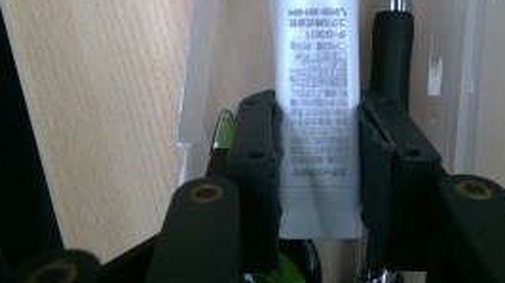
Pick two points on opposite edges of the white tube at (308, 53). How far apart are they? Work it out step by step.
Physical size: about 1.7 cm
Opposite edges: (276, 53), (357, 53)
Size in the image = 357 - 276 = 81 px
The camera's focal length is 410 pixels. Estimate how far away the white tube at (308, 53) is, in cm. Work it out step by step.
Distance = focal length * physical size / size in the image = 410 * 1.7 / 81 = 8.6 cm
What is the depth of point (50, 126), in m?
0.13
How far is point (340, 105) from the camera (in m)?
0.09
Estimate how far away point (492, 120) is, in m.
0.12
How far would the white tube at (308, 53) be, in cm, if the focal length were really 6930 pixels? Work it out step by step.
Distance = focal length * physical size / size in the image = 6930 * 1.7 / 81 = 145.4 cm
